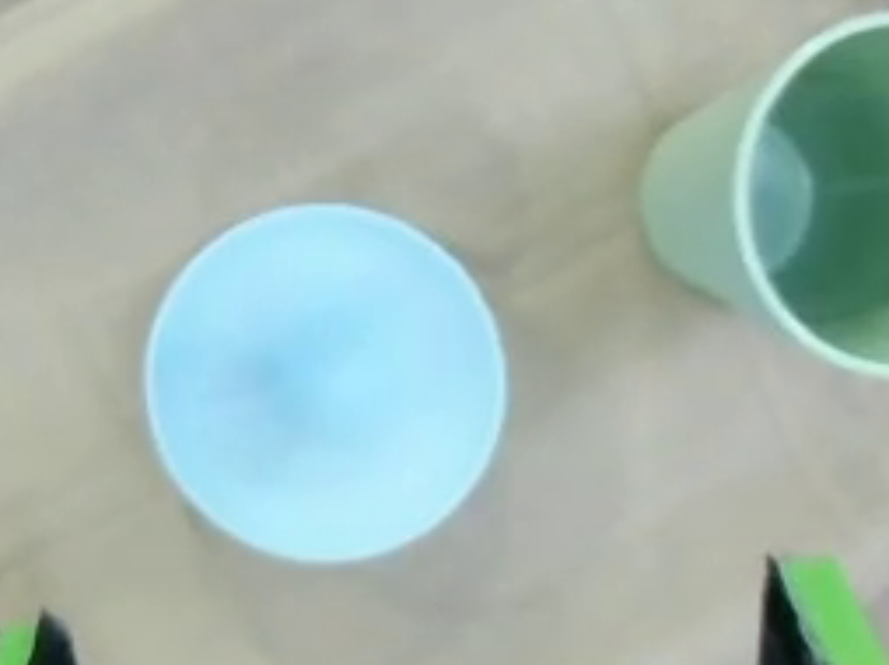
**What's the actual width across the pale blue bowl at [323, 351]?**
0.114 m.

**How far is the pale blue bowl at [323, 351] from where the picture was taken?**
0.399 m.

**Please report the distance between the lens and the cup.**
0.377 m.

